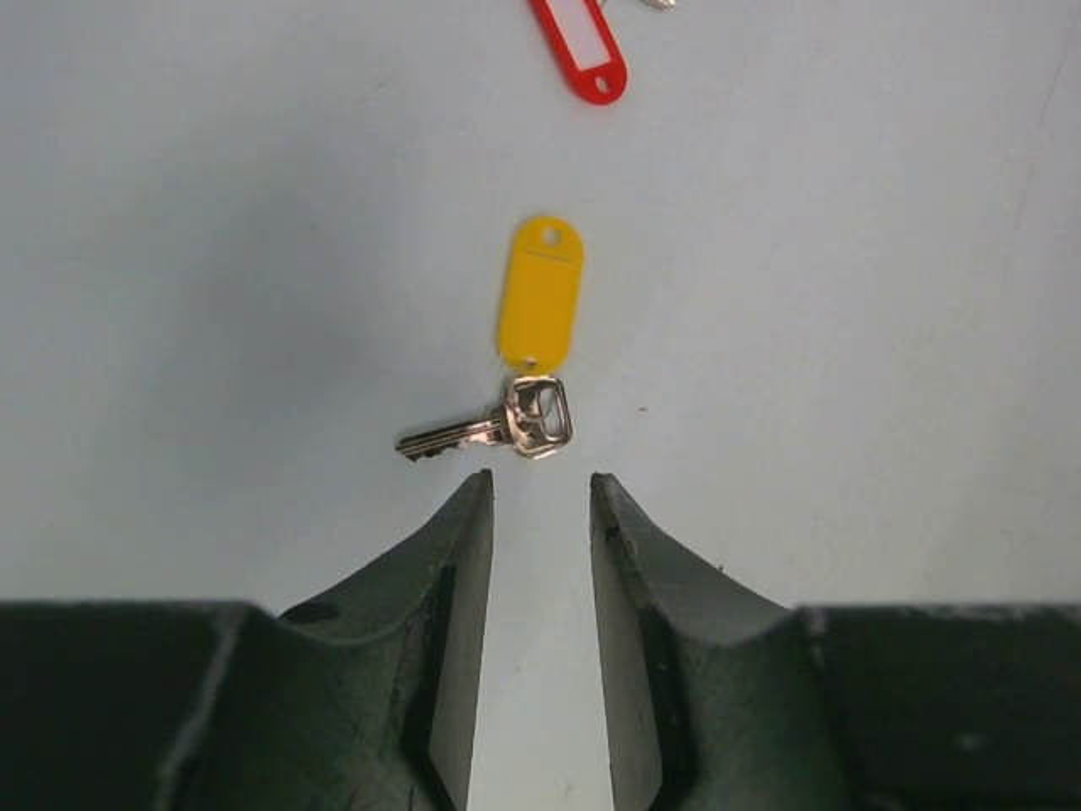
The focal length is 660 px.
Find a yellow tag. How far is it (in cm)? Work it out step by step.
Location: (549, 252)
Opposite edges: (528, 372), (553, 218)
Apparent size = sqrt((553 - 528)^2 + (372 - 218)^2) = 156 px
Physical size ≈ 4.9 cm
Distance from the camera = focal length * physical size / apparent size = 660 * 4.9 / 156 = 20.7 cm
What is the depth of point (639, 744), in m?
0.072
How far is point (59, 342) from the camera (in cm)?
16.0
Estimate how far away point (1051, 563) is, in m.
0.300
